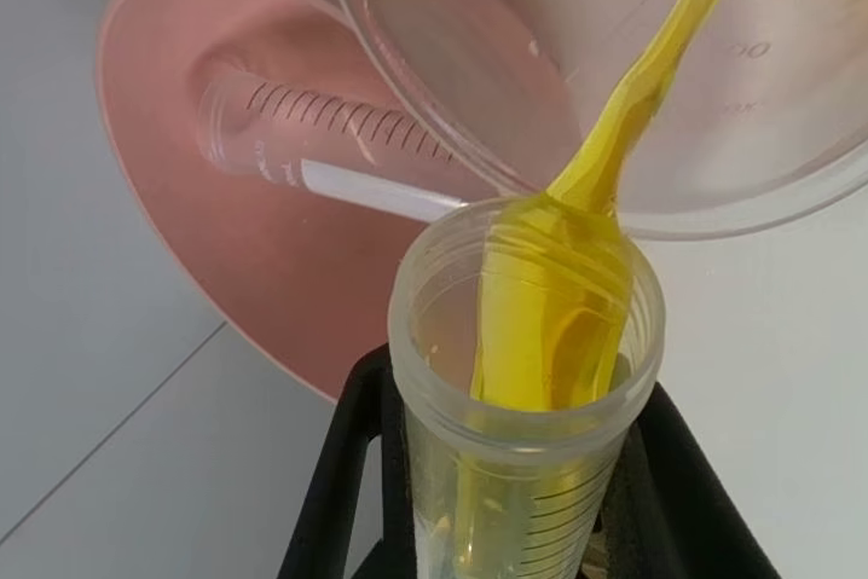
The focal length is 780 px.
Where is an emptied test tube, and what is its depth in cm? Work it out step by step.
Location: (323, 143)
Edges: (335, 197), (359, 101)
Size in pixels = sqrt((359 - 335)**2 + (197 - 101)**2) = 99 px
Real size ~ 2.8 cm
Depth = focal length * real size / size in pixels = 780 * 2.8 / 99 = 22.1 cm
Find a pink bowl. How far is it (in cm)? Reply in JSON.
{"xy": [290, 254], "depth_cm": 28.1}
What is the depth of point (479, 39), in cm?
17.8
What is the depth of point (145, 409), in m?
0.407
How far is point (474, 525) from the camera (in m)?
0.115
